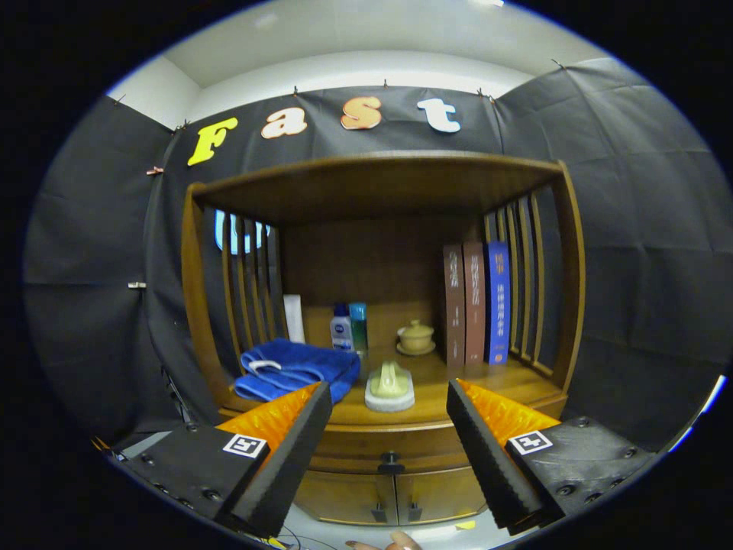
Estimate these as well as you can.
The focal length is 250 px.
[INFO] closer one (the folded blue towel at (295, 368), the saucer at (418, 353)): folded blue towel
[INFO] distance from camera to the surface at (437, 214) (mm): 587
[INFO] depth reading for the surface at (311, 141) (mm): 973
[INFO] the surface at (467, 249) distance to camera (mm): 440
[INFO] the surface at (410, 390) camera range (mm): 326
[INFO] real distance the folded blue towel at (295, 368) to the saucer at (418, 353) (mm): 276
